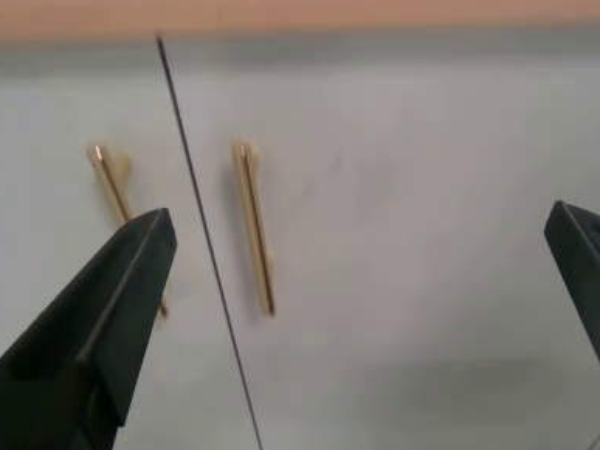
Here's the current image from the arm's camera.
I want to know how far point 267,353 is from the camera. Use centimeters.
45.5
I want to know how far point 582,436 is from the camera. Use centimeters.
57.8
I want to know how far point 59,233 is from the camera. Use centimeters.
35.1
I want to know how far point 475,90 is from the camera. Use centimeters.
28.0
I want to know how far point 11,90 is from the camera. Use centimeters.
28.0
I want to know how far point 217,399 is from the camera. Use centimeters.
50.9
